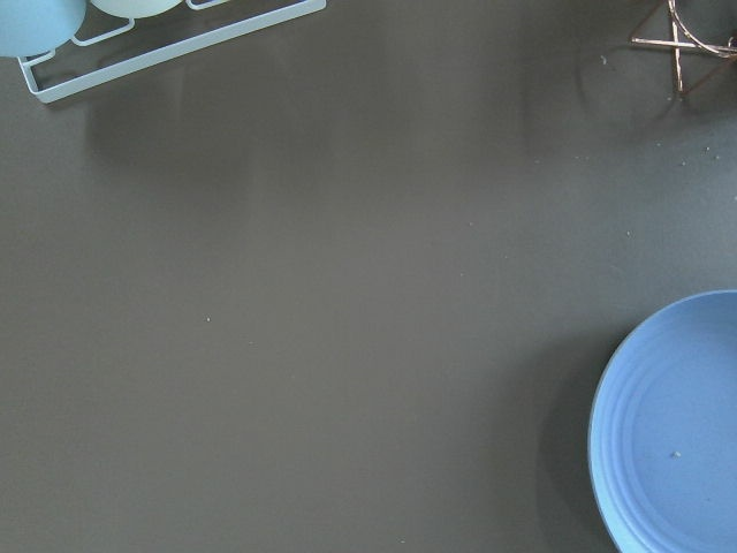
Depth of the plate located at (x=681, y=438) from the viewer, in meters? Approximately 0.388 m
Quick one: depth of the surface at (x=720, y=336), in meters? Approximately 0.397 m
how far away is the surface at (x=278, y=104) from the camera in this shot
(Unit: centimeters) Approximately 41.0 cm
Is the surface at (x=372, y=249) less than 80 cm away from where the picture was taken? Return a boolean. True
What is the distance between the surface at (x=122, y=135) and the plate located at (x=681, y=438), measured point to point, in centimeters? Approximately 46.6 cm
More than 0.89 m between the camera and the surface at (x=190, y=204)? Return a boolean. False
